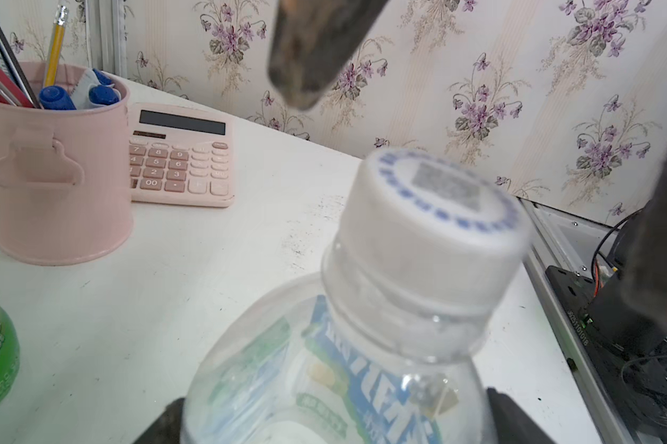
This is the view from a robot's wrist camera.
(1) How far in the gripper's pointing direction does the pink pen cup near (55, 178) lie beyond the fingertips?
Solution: approx. 157 mm
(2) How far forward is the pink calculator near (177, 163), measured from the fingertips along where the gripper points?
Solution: approx. 308 mm
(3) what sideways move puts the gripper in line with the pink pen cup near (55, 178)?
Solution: left 189 mm
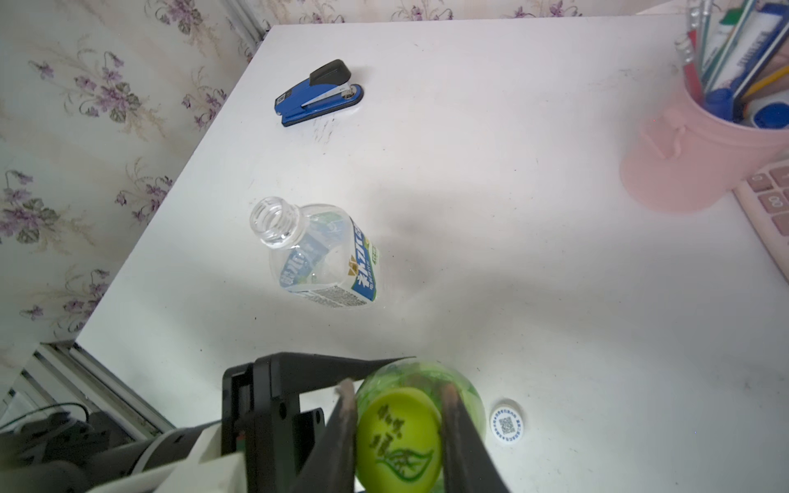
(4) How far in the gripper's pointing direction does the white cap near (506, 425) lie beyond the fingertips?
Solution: approx. 102 mm
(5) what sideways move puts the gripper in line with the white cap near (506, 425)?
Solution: right 102 mm
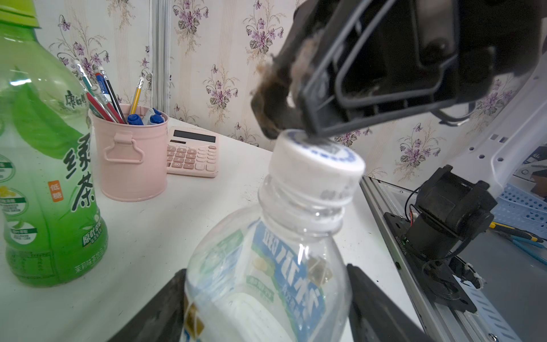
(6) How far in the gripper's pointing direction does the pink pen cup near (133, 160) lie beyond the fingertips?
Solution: approx. 180 mm
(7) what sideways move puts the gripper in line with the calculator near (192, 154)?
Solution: left 172 mm
